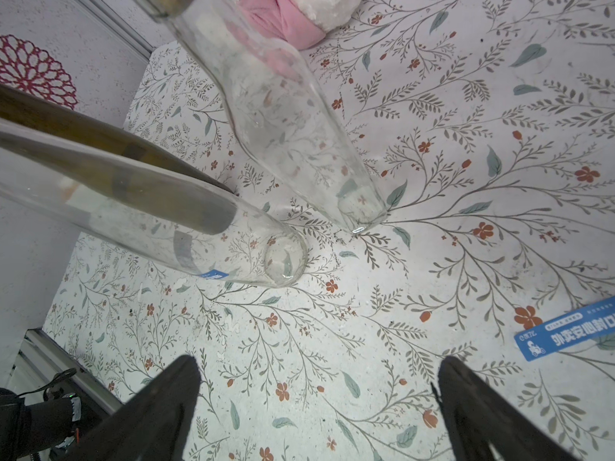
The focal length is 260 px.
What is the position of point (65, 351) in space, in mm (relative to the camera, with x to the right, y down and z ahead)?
(-485, 227, 544)

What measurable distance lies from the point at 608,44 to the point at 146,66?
980 mm

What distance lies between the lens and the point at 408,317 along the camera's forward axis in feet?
0.84

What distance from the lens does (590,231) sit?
0.674 ft

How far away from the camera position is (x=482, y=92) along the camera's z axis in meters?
0.28

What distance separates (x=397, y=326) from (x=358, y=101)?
0.898 ft

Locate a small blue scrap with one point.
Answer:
[211,275]

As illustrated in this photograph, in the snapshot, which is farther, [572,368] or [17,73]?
[17,73]

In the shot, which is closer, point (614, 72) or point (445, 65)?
point (614, 72)

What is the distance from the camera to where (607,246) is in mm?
198

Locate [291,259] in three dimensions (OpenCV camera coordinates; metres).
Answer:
(-0.018, 0.032, 0.309)

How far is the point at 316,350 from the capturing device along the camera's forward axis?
0.29m

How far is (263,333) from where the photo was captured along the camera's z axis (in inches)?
13.05

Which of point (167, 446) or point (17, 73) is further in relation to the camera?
point (17, 73)

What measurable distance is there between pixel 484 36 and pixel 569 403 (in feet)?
1.14

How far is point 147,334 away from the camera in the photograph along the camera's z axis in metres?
0.44

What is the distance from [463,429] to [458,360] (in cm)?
1.9

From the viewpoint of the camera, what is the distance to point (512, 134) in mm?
250

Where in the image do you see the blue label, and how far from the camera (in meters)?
(573,328), 0.197 meters
